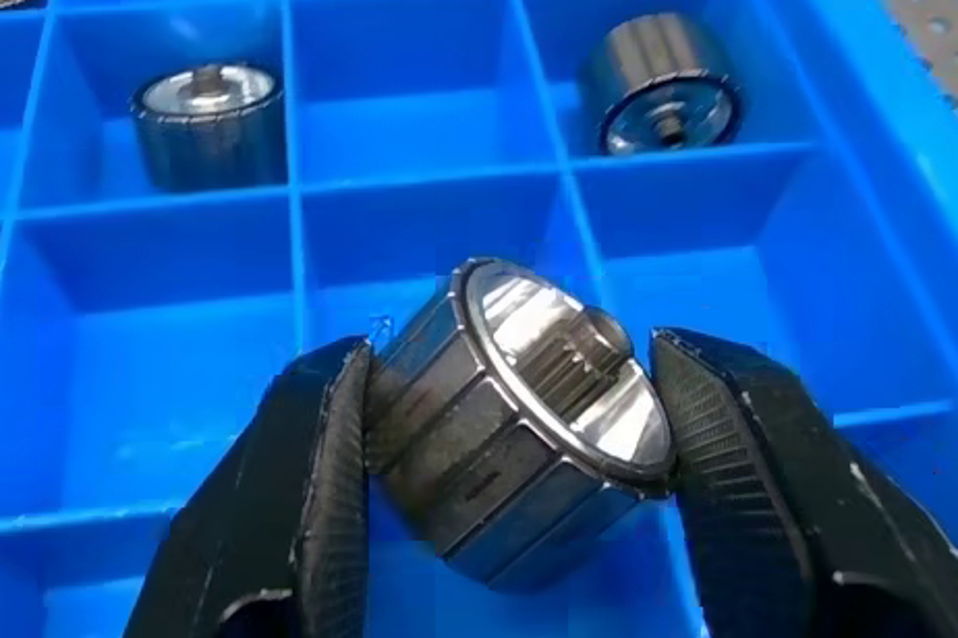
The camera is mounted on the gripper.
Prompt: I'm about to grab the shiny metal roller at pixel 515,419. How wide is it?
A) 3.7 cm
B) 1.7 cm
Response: A)

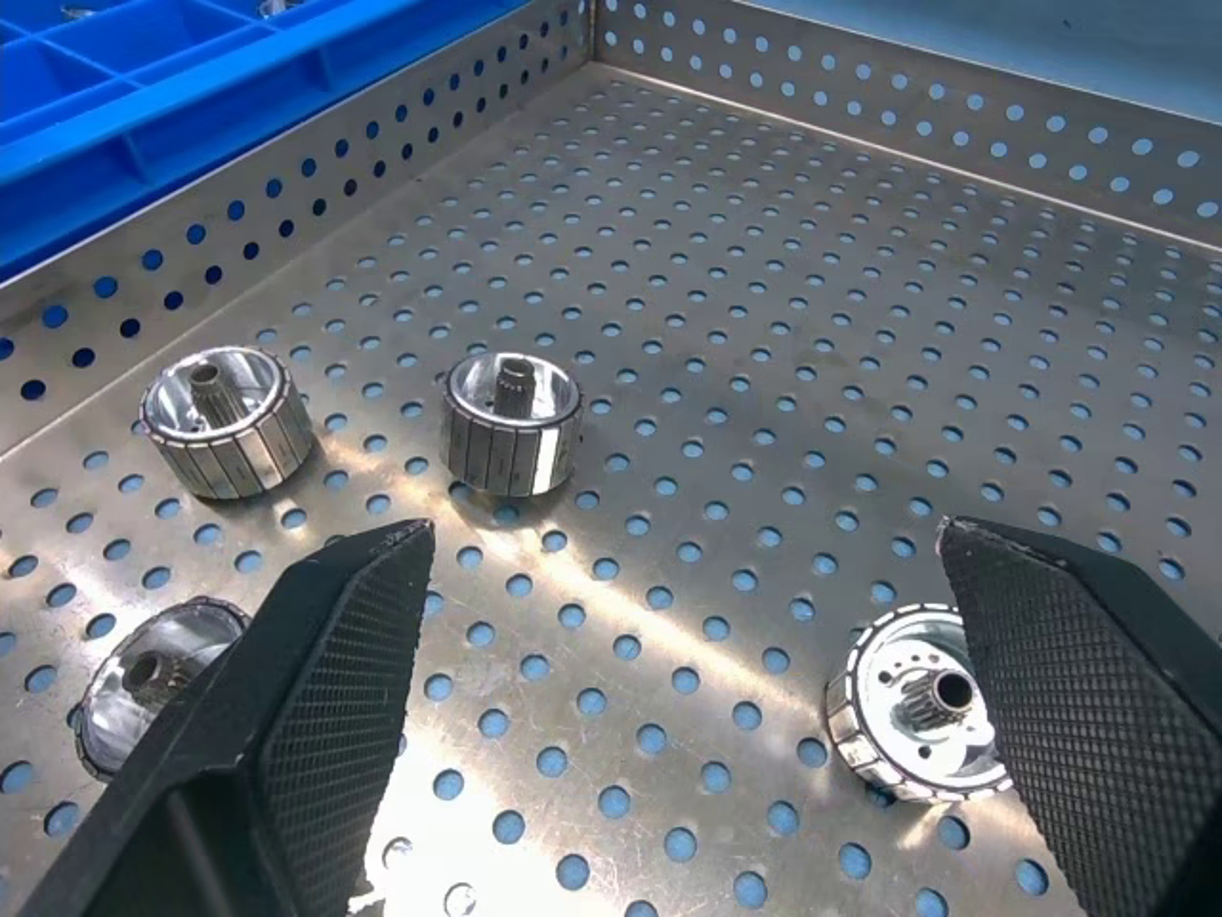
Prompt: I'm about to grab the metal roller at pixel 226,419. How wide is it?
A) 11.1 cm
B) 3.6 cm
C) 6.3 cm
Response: B)

